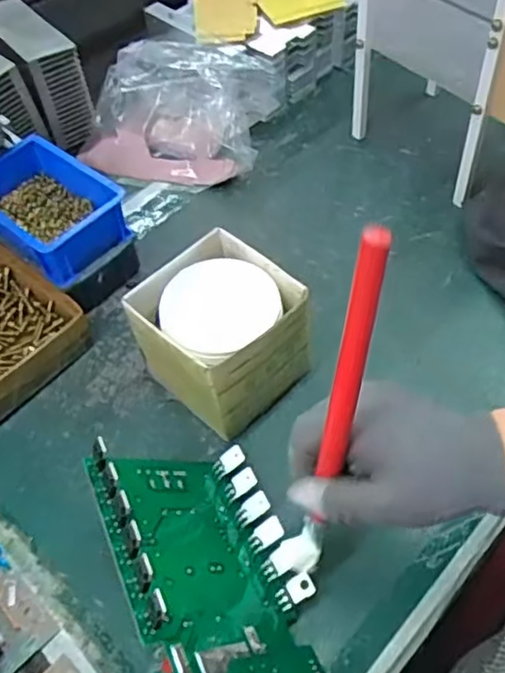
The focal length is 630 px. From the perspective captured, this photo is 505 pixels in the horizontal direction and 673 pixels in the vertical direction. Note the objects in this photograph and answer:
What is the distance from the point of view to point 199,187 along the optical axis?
0.746 metres

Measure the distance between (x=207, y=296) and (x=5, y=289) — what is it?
249 millimetres

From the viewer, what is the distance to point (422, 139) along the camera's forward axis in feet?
2.540

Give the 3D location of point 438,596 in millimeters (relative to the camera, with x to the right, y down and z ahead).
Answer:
(133, 186, 455)

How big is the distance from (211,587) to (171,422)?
17.0 centimetres

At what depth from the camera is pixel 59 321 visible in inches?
24.08

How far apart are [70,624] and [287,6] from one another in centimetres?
72.8

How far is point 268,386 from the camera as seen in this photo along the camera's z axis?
0.534 m

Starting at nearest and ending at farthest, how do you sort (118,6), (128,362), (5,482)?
1. (5,482)
2. (128,362)
3. (118,6)

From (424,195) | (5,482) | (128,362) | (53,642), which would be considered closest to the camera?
(53,642)

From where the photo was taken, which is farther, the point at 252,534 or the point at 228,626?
the point at 252,534

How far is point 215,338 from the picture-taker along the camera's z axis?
49.5cm

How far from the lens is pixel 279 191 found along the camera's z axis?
0.724 m

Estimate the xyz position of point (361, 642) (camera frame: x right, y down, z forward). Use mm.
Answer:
(76, 212, 441)

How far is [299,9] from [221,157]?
229 millimetres

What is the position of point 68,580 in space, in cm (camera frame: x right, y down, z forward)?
(-14.0, 18.5, 48.3)

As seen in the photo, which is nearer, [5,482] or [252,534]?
[252,534]

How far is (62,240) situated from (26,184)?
5.42 inches

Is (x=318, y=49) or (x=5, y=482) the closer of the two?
(x=5, y=482)

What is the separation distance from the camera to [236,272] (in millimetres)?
522

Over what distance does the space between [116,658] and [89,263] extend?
1.104ft

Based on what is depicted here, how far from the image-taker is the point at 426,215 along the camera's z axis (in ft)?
2.257

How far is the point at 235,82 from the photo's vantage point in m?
0.734
